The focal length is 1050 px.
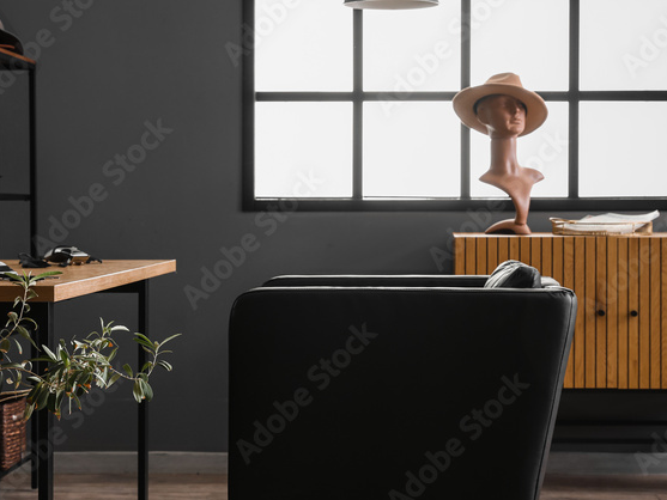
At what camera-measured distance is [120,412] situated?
181 inches

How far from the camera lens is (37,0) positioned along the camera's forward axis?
4.58 m

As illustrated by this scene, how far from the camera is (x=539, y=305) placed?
8.36 feet

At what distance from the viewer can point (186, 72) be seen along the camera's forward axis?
4565 millimetres

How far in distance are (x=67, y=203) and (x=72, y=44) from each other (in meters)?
0.69

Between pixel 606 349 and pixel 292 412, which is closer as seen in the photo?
pixel 292 412

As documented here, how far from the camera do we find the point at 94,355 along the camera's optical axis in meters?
2.33

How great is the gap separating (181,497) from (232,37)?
6.34ft

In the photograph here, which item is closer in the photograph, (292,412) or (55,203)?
(292,412)

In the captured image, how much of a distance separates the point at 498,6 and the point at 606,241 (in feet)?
3.89

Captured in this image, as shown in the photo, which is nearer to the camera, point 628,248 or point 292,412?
point 292,412

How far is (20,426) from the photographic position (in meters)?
3.86

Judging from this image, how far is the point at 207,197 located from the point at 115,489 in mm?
1274

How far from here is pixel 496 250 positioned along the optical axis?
4.10 m

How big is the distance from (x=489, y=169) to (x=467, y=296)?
1879 millimetres

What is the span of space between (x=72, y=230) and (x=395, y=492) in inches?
95.6

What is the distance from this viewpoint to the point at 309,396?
260 cm

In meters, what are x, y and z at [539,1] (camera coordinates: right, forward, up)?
(0.90, 4.54, 1.08)

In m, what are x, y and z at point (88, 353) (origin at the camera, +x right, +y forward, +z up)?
(-0.57, 2.46, -0.24)

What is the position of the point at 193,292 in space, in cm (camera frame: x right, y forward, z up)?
(-61, 459, -18)

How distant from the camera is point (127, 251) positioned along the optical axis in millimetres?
4587
